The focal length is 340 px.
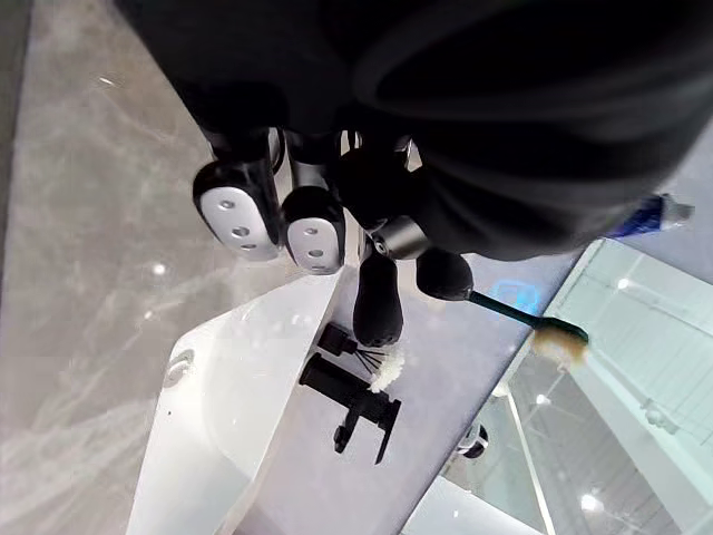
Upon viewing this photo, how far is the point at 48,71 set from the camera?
85 millimetres

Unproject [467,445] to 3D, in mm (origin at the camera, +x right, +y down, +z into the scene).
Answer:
(201, 322, 661)

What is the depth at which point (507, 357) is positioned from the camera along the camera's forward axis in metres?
0.605

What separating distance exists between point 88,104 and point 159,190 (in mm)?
40

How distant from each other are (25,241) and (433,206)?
11.7 centimetres

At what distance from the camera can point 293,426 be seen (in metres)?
0.733

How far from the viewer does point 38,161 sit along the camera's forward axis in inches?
3.61

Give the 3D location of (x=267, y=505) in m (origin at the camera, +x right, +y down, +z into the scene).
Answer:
(-0.228, 0.527, 0.794)

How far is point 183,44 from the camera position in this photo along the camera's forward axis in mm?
57

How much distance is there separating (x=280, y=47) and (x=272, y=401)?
61.1cm

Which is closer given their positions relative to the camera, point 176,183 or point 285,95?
point 285,95

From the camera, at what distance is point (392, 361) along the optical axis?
60.4 cm

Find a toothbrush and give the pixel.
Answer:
(557,338)

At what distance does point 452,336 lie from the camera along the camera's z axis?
24.37 inches

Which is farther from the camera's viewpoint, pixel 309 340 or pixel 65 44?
pixel 309 340

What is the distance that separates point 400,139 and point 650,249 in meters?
0.615

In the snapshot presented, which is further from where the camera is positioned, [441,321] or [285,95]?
[441,321]

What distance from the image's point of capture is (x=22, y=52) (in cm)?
7.9
